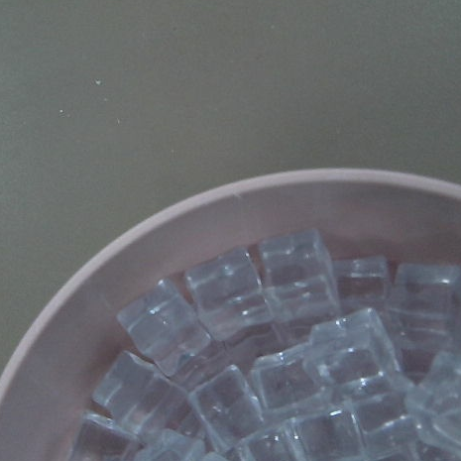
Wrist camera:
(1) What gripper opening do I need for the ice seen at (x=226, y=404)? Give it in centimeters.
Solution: About 2.1 cm across.
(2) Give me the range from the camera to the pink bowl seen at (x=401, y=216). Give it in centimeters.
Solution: About 13.3 cm from the camera.
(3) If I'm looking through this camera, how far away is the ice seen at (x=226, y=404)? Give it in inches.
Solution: That's 6.3 in.
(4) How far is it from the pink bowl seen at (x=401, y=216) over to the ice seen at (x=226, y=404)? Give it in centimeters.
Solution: About 8.6 cm, straight-line.
